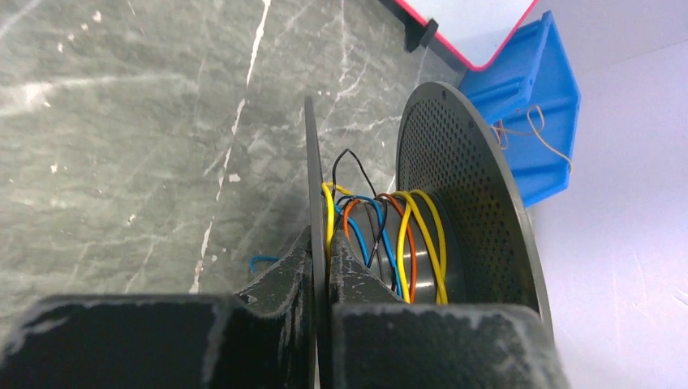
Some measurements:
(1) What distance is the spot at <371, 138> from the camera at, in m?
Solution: About 0.371 m from the camera.
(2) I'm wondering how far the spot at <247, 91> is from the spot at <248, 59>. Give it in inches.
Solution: Approximately 1.1 in.
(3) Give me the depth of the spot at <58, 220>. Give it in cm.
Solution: I'd estimate 19.0 cm.
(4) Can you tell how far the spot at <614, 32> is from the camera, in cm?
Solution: Around 62.2 cm.
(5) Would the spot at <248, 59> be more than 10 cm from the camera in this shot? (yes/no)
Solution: yes
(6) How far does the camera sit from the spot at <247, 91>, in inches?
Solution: Looks like 10.9 in.
